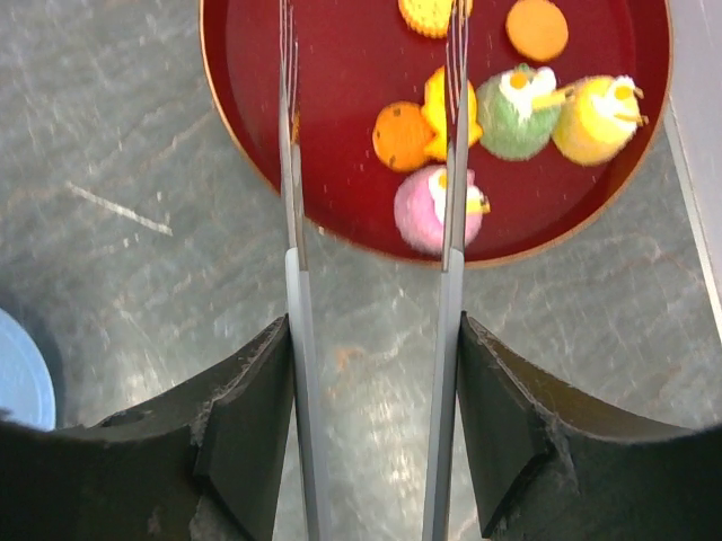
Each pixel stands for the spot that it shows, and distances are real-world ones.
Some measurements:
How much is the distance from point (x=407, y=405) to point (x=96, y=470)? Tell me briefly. About 11.0in.
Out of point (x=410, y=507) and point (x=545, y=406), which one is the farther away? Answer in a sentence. Point (x=410, y=507) is more distant.
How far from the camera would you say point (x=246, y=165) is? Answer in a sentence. I'd say 12.4in.
